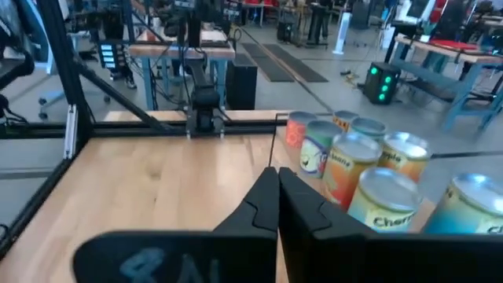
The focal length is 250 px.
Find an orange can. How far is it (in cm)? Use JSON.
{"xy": [405, 156], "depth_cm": 35.4}
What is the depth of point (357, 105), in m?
3.67
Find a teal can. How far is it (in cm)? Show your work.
Position in the image: (322, 130)
Endpoints: (304, 172), (328, 122)
Size in the image = sqrt((328 - 304)**2 + (172 - 122)**2) = 55 px
Actual size ~ 9.8 cm
Depth = focal length * actual size / size in the image = 250 * 9.8 / 55 = 44.5 cm
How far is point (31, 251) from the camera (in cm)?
44.6
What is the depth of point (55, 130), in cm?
77.6
